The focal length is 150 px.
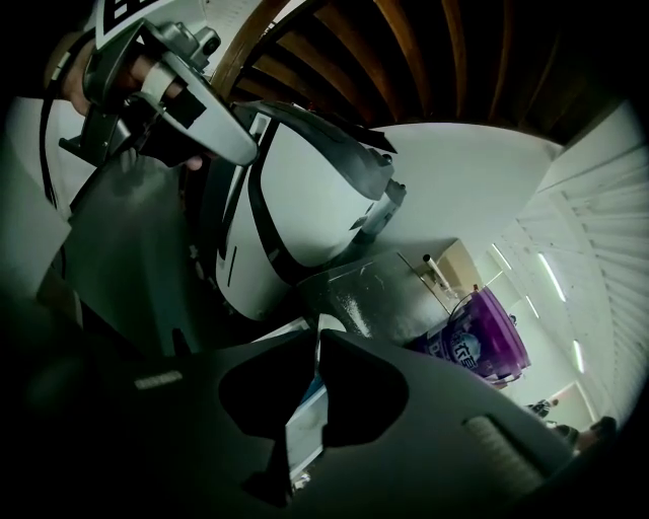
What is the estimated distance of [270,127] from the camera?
32.6cm

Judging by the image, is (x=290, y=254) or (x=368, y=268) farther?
(x=290, y=254)

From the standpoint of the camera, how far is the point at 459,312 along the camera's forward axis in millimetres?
199

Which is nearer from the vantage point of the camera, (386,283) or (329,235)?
(386,283)

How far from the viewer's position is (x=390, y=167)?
429mm

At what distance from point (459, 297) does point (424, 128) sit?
4.688 feet

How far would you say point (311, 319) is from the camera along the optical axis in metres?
0.197

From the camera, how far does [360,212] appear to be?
0.471 m

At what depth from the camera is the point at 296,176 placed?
354mm

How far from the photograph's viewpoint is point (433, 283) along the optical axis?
662mm

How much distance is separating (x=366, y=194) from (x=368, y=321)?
334 millimetres

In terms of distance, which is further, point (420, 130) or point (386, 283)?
point (420, 130)

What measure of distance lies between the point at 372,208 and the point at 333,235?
0.781ft

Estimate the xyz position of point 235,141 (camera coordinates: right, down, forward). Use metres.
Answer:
(-0.062, -0.081, 0.087)

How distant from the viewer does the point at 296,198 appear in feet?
1.242

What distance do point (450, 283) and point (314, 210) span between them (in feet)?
4.212

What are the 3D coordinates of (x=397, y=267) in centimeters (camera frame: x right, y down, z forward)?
(24.1, 4.0, 46.1)

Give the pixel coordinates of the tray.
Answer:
(301, 427)
